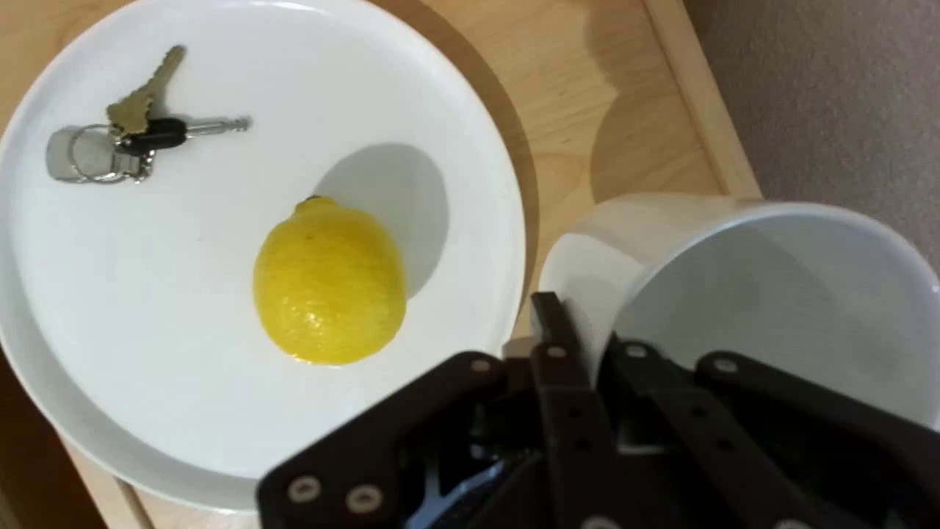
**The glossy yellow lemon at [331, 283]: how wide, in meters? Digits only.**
0.067

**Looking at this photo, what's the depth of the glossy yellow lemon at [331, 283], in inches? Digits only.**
8.6

